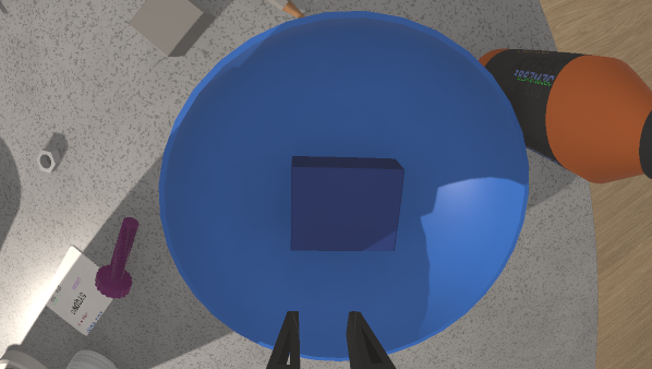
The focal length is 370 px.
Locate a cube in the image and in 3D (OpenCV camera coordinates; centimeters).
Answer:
(171, 20), at (-7.9, -8.8, 17.3)

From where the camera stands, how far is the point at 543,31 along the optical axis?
215mm

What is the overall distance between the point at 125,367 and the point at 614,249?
1709mm

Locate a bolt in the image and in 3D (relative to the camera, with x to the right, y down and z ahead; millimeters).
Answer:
[115, 275], at (-152, 65, 234)

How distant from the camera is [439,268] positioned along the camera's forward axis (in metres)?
0.23

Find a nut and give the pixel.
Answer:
[44, 162]

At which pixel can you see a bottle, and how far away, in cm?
[598,117], 11.8 cm

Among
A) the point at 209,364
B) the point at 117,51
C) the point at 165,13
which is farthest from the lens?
the point at 209,364

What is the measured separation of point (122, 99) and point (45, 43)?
77 millimetres

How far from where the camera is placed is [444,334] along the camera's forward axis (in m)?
0.29

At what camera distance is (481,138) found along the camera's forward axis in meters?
0.20

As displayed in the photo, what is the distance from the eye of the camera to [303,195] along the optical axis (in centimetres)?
21.1

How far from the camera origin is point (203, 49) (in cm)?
20.8

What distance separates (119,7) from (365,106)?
0.550 ft

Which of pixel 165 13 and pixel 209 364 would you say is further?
pixel 209 364

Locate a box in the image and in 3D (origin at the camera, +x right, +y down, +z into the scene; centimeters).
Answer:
(345,203), at (1.1, 1.1, 21.4)

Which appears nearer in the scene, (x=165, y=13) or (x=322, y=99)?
(x=165, y=13)

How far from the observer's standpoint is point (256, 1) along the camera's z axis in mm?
201

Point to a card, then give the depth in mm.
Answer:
(76,292), 258 mm

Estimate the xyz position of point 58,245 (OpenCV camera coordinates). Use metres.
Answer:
(-0.214, 0.046, 0.244)

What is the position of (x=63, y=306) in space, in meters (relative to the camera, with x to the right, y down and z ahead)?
(-0.233, 0.106, 0.263)

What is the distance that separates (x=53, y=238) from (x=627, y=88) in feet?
1.21

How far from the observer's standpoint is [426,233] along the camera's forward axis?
0.24 metres
